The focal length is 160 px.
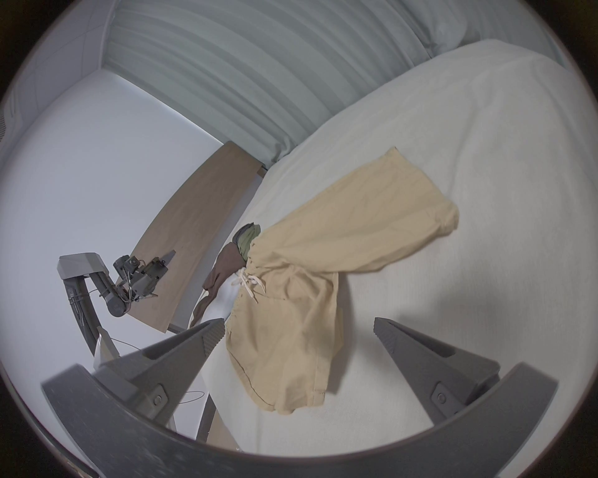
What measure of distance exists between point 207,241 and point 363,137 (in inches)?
40.27

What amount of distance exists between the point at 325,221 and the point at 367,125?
41.6 cm

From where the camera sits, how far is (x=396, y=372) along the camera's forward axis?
0.106m

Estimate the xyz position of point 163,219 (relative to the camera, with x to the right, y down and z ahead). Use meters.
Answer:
(-0.853, -0.133, 0.845)

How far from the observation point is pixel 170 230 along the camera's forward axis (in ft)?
2.815

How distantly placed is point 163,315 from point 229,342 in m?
0.748

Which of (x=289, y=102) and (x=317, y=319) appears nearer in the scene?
(x=317, y=319)

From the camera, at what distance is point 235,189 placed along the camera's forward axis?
1199 mm

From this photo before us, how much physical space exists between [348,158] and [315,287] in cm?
36.1

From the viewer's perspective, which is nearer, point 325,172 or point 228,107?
point 325,172

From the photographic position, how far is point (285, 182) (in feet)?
2.393

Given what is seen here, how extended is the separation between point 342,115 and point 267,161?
76.6cm

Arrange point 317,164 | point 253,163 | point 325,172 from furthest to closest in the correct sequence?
point 253,163
point 317,164
point 325,172

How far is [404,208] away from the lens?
7.21 inches

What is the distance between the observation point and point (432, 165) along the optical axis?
0.601 feet

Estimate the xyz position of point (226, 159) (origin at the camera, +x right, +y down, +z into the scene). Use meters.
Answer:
(-0.593, -0.673, 1.202)

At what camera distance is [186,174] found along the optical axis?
1.031 meters

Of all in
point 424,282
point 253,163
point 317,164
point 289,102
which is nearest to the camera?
point 424,282

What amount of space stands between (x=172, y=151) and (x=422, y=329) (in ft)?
5.273

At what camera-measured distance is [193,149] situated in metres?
1.091

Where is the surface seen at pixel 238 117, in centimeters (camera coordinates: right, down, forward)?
(-46.6, -96.3, 103.4)

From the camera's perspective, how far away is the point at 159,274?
1.118 feet

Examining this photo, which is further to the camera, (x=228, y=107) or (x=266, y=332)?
(x=228, y=107)
